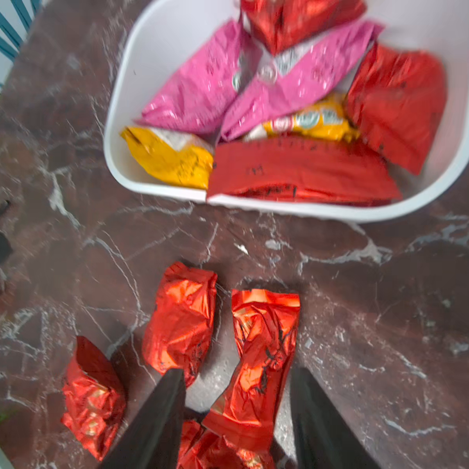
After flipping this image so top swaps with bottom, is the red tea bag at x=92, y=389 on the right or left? left
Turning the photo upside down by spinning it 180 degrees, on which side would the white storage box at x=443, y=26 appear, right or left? left
